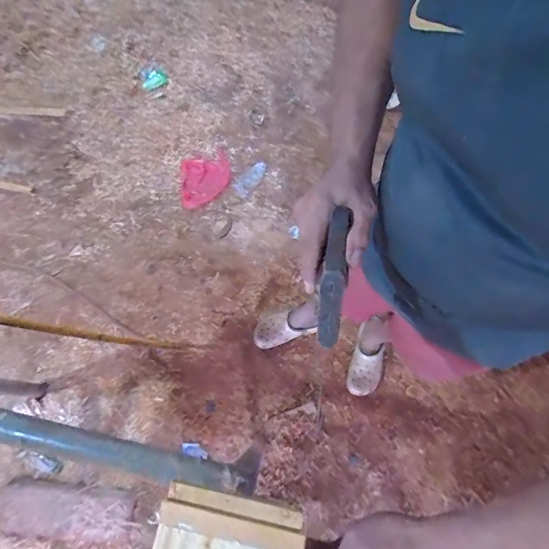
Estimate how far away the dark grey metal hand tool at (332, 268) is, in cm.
37.4
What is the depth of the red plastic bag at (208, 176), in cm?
170.1
